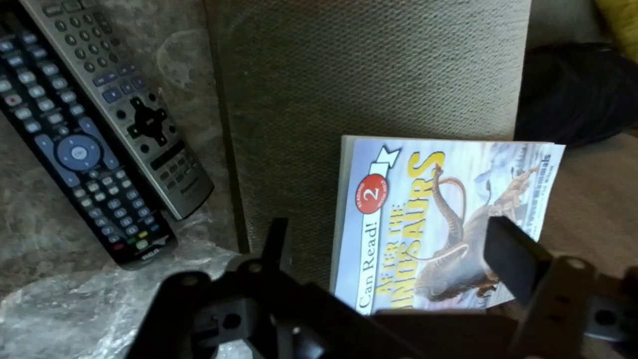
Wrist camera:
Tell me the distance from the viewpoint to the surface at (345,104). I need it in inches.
Estimated at 8.8 inches.

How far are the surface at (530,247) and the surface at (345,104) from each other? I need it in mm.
approx 132 millimeters

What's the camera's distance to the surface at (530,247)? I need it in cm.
The camera is 12.9 centimeters from the surface at (530,247).

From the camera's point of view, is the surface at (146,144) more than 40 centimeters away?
nope

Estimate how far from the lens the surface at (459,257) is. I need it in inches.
Around 11.6 inches.

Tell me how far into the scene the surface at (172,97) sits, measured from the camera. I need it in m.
Approximately 0.284 meters.

